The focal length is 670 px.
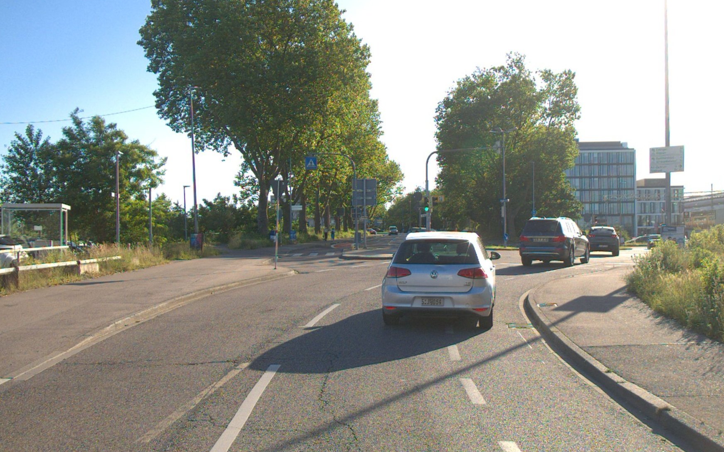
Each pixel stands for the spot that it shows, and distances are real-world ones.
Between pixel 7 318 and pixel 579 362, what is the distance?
9.43 metres

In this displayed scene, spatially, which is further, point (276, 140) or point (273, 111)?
point (276, 140)

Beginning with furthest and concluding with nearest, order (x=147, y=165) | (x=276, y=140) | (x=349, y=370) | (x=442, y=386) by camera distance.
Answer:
(x=276, y=140), (x=147, y=165), (x=349, y=370), (x=442, y=386)

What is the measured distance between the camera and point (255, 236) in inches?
2295

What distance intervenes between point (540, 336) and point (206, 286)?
10395 millimetres

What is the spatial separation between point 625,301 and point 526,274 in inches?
374

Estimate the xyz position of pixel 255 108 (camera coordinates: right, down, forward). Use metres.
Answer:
(-8.06, -8.51, 51.38)

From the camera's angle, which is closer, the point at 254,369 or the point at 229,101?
the point at 254,369

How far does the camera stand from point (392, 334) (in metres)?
9.75

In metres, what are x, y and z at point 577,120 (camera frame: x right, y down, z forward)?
(24.46, -11.42, 75.49)

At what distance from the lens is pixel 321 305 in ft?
43.3

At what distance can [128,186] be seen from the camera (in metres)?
32.2

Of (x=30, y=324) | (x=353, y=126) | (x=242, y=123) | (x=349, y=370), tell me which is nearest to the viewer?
(x=349, y=370)

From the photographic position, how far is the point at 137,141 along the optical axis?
35.4 meters

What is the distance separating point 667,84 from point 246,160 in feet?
146

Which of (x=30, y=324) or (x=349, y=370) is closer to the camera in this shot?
(x=349, y=370)

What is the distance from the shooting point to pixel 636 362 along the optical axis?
288 inches

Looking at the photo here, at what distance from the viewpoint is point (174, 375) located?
716 cm

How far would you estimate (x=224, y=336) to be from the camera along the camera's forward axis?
9784 mm

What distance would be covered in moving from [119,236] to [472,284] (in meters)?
22.6

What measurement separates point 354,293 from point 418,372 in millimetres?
8677

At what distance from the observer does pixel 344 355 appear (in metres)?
8.14

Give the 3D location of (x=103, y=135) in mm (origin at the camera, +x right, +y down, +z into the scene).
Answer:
(-12590, -4218, 33075)
